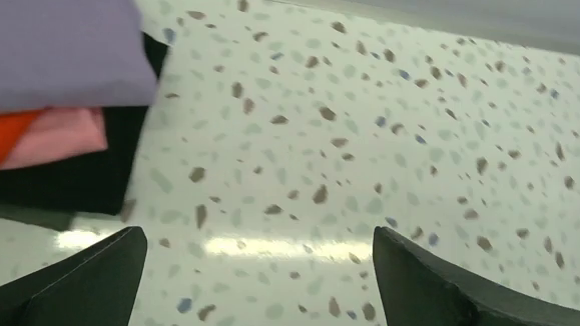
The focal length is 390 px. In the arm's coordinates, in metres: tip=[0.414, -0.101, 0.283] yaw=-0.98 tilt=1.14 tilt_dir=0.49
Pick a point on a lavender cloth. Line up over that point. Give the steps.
Lavender cloth: at (46, 32)
Where the gripper would land: (213, 269)
Gap right in the image ≈ -0.159 m
Gap up in the image ≈ 0.193 m
Image right, in the arm's axes = (cos(yaw), sin(yaw)) = (cos(-0.98), sin(-0.98)) = (0.557, -0.830)
Image up, in the arm's axes = (-sin(yaw), cos(yaw)) = (0.830, 0.557)
Move = gap right · image right + gap up · image up = -0.159 · (0.557, -0.830) + 0.193 · (0.830, 0.557) = (0.072, 0.239) m
New position = tip + move = (0.414, -0.101) + (0.072, 0.239) = (0.486, 0.138) m
Distance to move = √(0.072² + 0.239²) = 0.250 m
Lined up already (within 0.02 m)? 0.250 ≥ 0.02, so no
